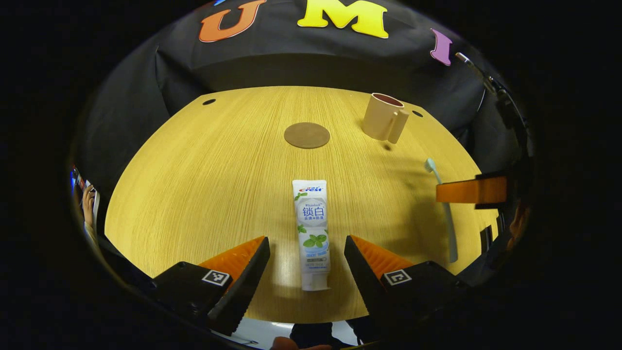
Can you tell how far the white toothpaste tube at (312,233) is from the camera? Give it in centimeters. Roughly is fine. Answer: The camera is 15 centimeters from the white toothpaste tube at (312,233).
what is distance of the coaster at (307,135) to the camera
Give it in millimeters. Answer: I'd say 288 millimeters.
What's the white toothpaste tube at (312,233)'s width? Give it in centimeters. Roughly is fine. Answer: Around 3 centimeters, I'd say.
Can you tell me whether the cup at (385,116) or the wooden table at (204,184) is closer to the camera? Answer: The wooden table.
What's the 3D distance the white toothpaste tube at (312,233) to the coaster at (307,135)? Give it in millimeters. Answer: It's about 210 millimeters.
